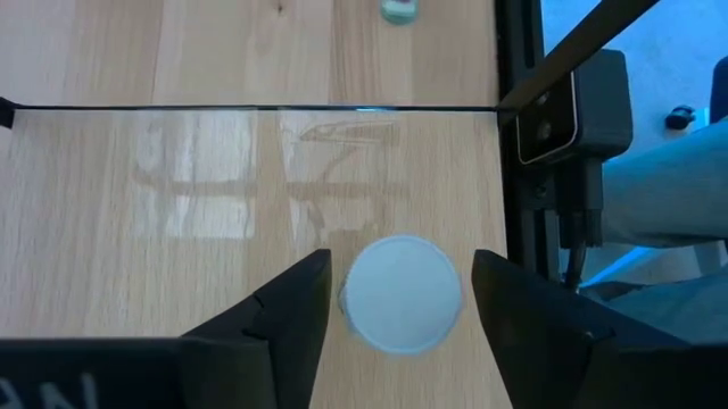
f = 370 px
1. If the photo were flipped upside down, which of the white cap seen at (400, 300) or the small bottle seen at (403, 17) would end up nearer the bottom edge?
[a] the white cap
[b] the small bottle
[b]
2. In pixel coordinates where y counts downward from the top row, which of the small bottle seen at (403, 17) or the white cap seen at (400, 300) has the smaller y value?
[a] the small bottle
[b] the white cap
[a]
